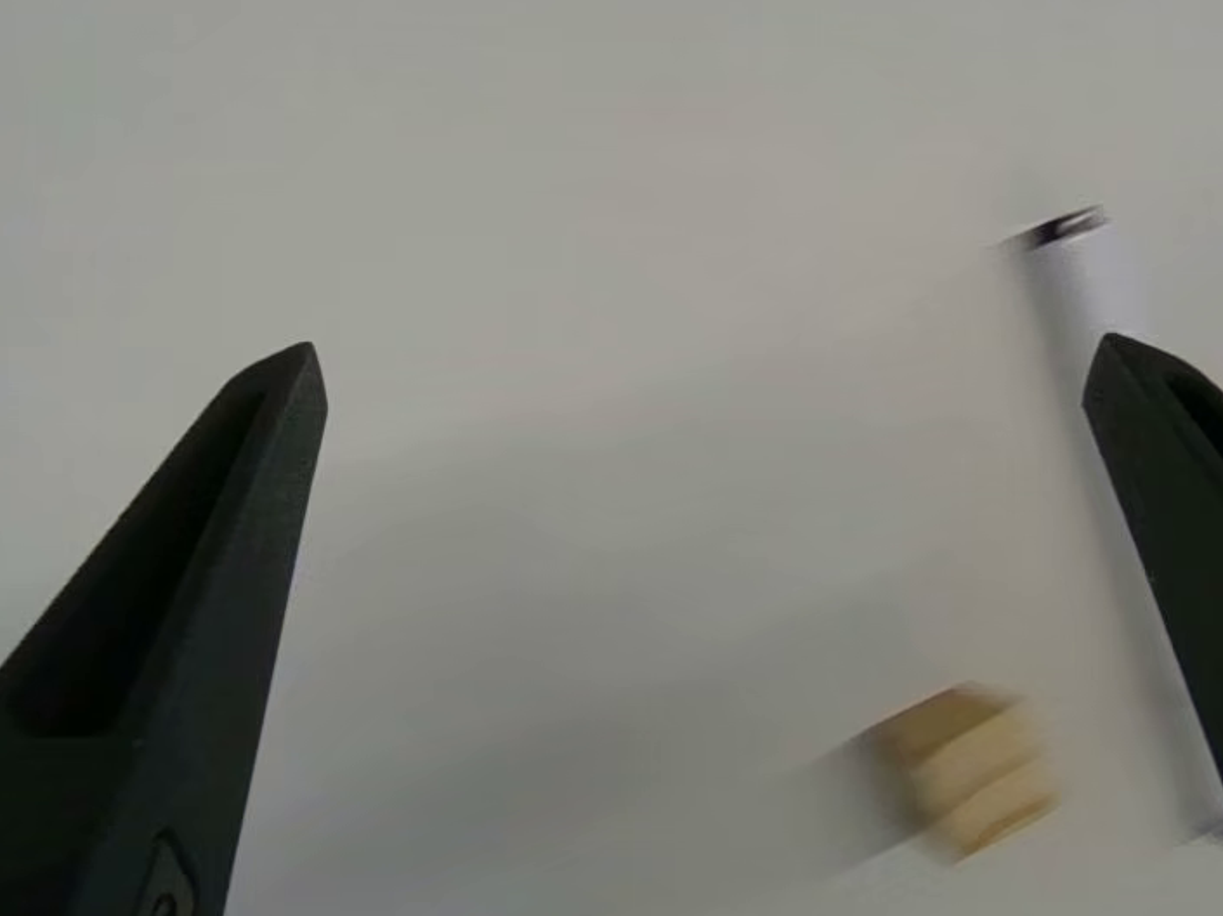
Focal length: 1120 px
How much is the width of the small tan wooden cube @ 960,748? Something like 30 millimetres.
